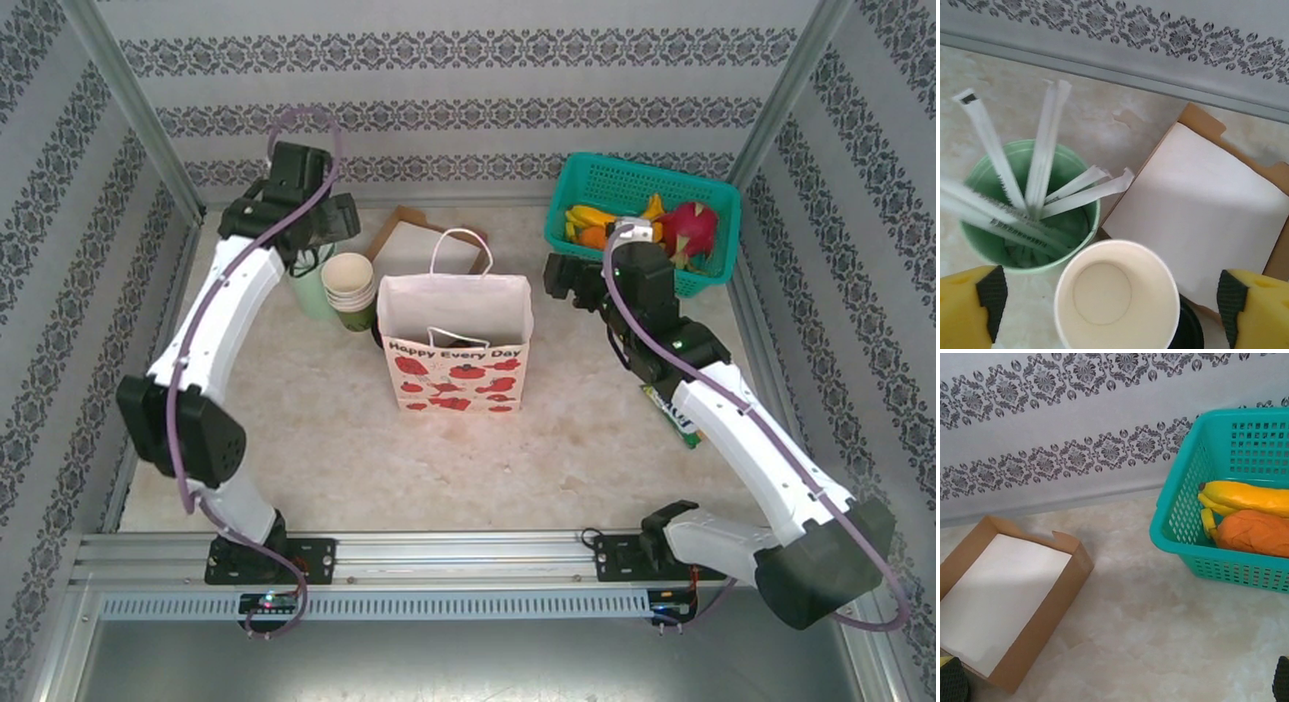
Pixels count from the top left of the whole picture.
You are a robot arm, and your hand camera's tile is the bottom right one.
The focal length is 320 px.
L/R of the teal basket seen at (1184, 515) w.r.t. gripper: right
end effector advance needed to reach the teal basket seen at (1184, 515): 32 cm
